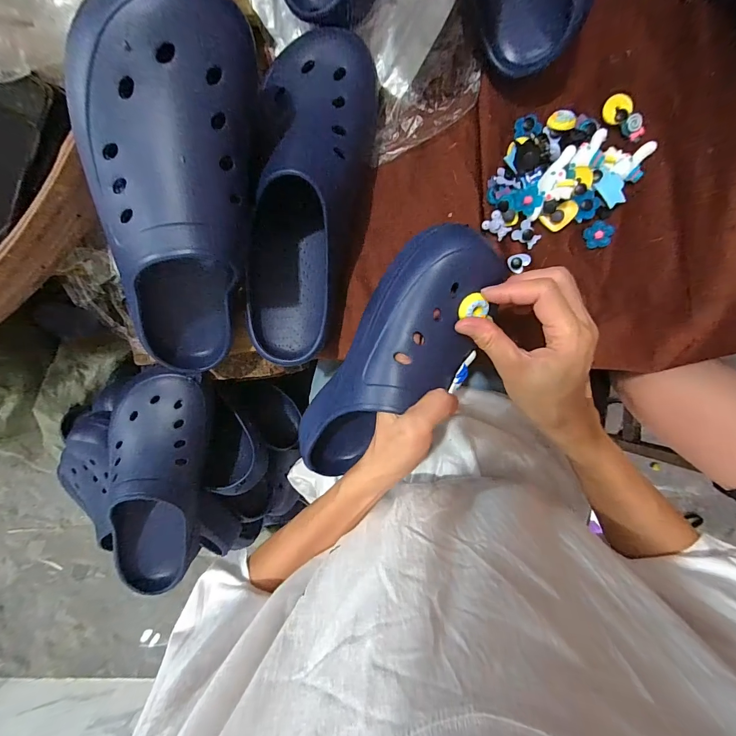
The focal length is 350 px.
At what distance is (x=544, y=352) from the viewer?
25.2 centimetres

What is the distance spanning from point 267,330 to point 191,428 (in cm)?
14.6

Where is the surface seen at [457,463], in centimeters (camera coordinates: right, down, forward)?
(9.8, 10.4, 38.2)

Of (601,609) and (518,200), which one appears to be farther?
(518,200)

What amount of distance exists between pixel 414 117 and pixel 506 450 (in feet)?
1.183

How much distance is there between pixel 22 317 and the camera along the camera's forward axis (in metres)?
0.913

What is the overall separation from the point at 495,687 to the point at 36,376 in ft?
4.151

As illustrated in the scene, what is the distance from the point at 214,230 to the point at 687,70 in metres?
0.446

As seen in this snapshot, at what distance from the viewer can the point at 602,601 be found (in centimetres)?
22.3

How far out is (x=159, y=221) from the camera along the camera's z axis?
0.804 feet

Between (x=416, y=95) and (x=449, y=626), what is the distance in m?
0.430

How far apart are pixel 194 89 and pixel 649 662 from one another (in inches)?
16.82

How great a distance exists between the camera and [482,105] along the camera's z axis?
339 mm

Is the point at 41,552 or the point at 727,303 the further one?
the point at 41,552

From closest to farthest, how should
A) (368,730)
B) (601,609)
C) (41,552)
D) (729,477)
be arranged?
(368,730), (601,609), (729,477), (41,552)

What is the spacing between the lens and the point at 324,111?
29.0cm

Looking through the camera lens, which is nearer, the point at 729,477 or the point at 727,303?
the point at 727,303

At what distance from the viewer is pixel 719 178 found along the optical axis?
0.325 meters

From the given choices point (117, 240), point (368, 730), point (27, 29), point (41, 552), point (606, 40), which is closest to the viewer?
point (368, 730)

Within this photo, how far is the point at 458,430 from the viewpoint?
40.1cm

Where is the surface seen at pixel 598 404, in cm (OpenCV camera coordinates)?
(36.7, 5.9, 55.5)

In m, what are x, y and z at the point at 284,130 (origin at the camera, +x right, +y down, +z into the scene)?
(-0.068, -0.195, 0.287)

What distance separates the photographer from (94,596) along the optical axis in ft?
4.880
